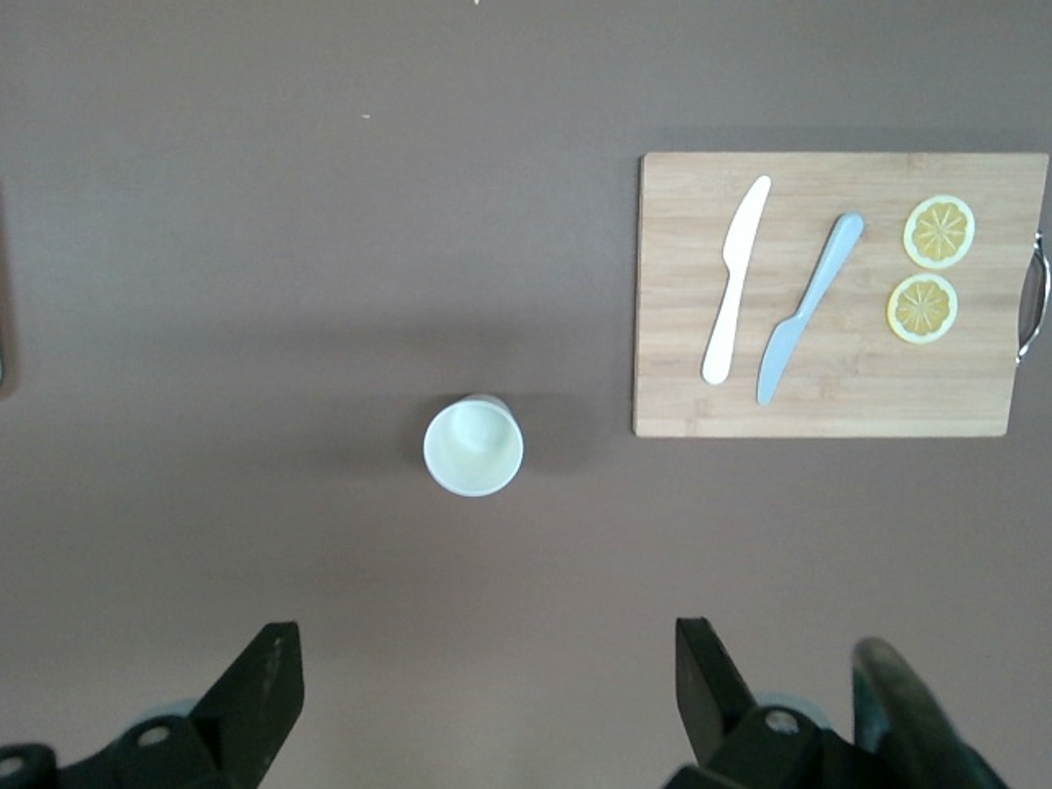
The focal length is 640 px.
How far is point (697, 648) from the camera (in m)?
0.131
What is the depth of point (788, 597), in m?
0.600
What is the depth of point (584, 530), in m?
0.590
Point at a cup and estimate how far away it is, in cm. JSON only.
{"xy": [472, 442], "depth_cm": 56.2}
